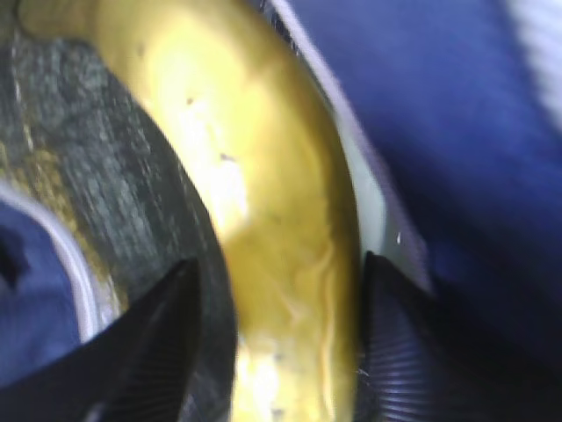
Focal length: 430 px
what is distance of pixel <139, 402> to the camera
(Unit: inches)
about 2.9 in
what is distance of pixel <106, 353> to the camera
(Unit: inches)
about 2.9 in
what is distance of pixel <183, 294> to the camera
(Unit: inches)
about 3.9 in
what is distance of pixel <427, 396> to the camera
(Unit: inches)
about 2.9 in
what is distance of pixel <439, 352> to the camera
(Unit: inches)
about 2.9 in
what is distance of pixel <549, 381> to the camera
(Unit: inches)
about 2.5 in
